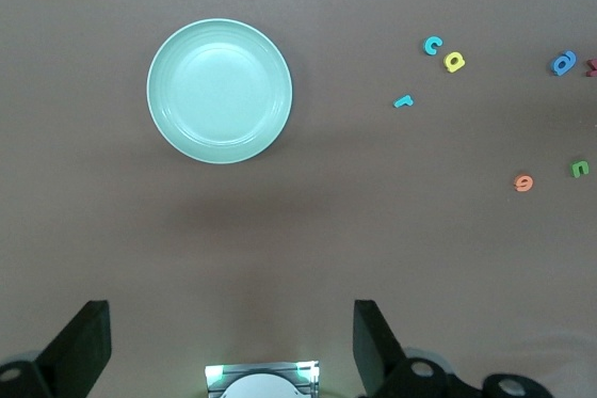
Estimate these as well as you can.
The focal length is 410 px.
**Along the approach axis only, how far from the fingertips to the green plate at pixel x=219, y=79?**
429 mm.

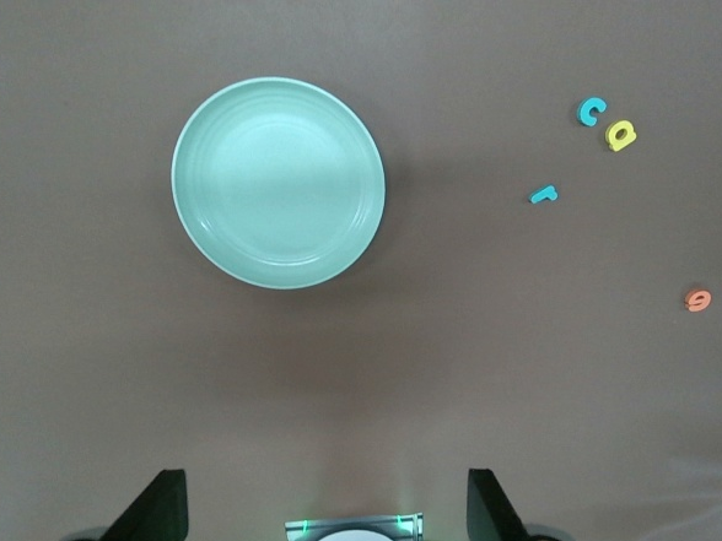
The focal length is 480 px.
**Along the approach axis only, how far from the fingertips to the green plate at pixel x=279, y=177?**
310 mm.

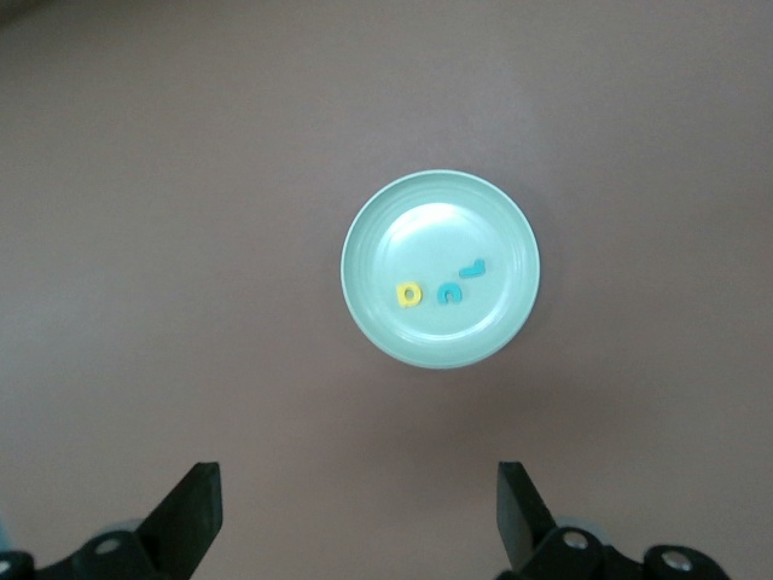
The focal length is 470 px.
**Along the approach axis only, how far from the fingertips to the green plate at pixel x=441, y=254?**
329 mm.

